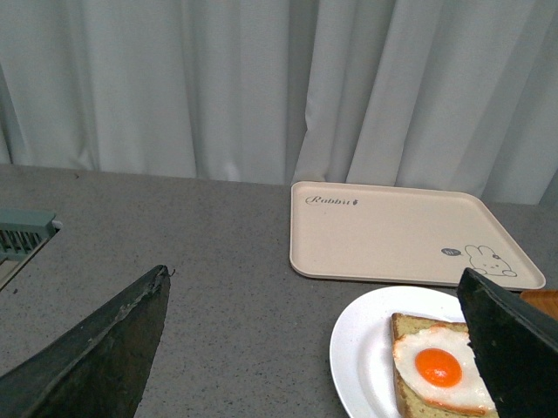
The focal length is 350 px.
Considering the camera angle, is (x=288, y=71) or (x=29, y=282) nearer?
(x=29, y=282)

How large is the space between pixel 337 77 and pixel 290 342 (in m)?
0.426

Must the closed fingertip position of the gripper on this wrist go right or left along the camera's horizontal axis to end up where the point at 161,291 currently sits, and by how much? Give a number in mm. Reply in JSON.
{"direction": "left", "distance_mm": 41}

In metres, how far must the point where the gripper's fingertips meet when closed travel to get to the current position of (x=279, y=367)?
0.306

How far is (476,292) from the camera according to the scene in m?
0.089

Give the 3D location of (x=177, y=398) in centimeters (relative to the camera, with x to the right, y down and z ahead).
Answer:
(-9.8, 18.0, 33.6)

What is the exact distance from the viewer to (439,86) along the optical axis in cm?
59.0

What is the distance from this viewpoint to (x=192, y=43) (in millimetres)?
582

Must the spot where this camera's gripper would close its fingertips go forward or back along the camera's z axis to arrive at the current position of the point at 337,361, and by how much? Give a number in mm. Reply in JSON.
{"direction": "forward", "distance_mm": 248}

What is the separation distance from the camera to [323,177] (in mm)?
690

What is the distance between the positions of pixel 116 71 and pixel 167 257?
347 millimetres

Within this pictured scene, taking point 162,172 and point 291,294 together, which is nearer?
point 291,294

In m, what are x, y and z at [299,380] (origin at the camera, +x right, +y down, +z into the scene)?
(0.022, 0.173, 0.360)

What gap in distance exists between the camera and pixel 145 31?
56.6cm

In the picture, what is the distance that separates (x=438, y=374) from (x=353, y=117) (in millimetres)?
445

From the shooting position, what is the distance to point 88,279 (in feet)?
1.517

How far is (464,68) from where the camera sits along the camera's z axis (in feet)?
1.860

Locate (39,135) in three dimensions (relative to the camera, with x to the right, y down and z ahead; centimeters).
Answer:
(-46.8, -15.4, 67.6)

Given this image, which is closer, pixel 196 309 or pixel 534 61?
pixel 196 309

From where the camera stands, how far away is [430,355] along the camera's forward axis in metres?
0.357

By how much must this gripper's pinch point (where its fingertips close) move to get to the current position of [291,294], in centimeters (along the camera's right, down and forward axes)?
(0.7, 8.8, 35.8)

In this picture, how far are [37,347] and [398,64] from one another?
2.058 ft

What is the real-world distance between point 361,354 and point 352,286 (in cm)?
12.0

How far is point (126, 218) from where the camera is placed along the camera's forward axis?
1.923 ft

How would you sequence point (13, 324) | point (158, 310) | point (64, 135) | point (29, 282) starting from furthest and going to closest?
point (64, 135) → point (29, 282) → point (13, 324) → point (158, 310)

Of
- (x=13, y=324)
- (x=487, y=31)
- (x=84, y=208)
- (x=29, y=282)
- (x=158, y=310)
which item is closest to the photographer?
(x=158, y=310)
